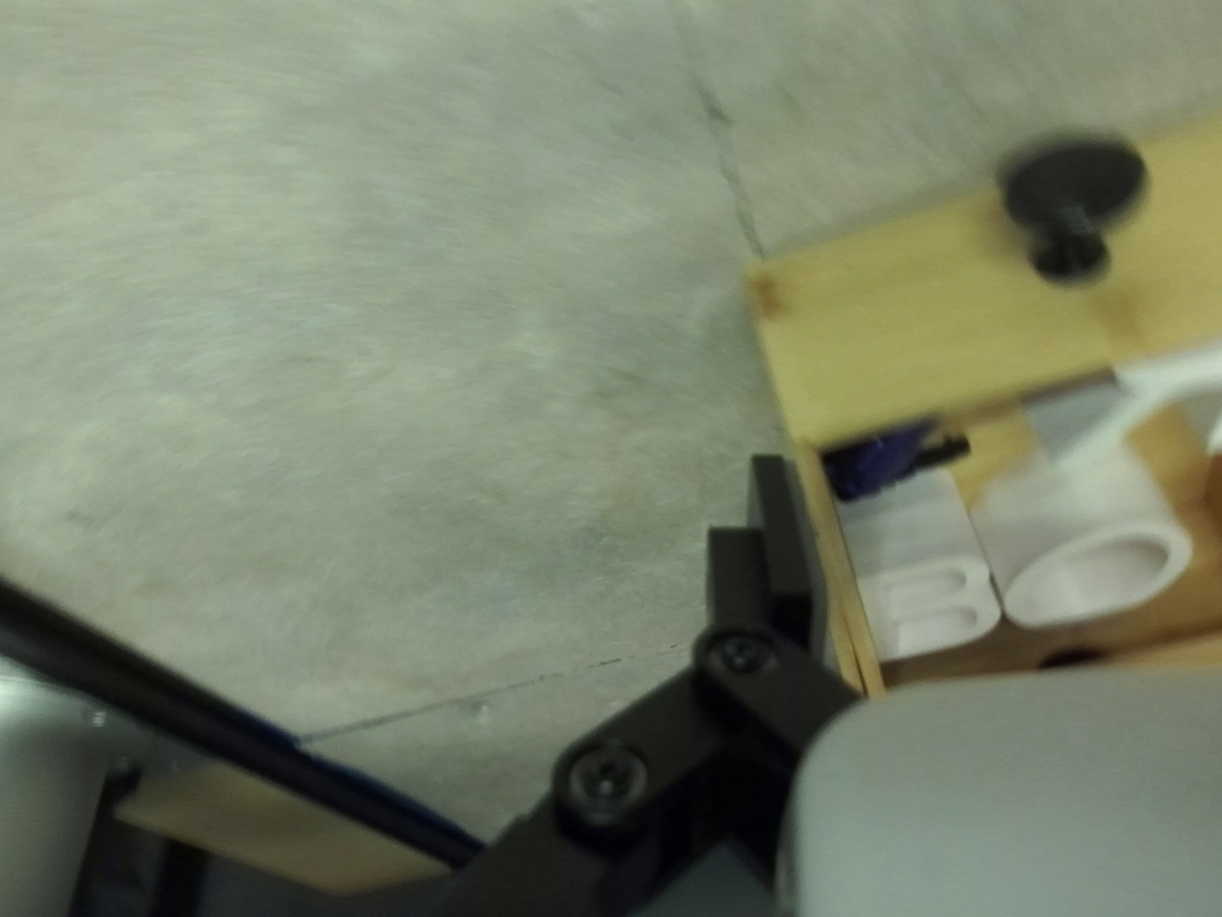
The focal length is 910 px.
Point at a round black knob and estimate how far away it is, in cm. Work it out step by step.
Pixel: (1073, 182)
Endpoints: (1061, 141), (1099, 273)
Apparent span = √((1099 - 1061)² + (273 - 141)²) = 137 px
Physical span ≈ 3.2 cm
Distance from the camera = focal length × physical span / apparent span = 910 × 3.2 / 137 = 21.3 cm
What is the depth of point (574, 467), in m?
0.328
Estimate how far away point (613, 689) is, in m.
0.478
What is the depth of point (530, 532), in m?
0.357
